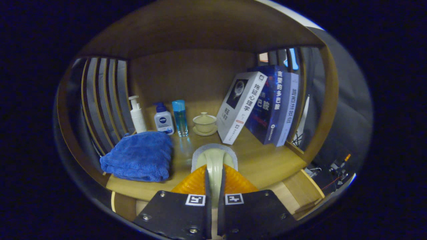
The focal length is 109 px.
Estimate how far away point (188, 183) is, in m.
0.09
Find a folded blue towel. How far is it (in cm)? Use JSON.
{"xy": [140, 155], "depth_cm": 18.2}
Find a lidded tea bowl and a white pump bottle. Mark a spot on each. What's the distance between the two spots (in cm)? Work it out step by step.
Lidded tea bowl: pixel (204, 123), depth ≈ 34.5 cm
White pump bottle: pixel (137, 115), depth ≈ 30.1 cm
Gap in the image plane ≈ 23.3 cm
Depth gap = 34.5 − 30.1 = 4.4 cm
Distance = √(gap in the image plane² + depth gap²) = √(23.3² + 4.4²) = 23.7 cm
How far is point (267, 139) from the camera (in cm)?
30.9
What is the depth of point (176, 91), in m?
0.38
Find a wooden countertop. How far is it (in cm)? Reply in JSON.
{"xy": [267, 159], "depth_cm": 25.1}
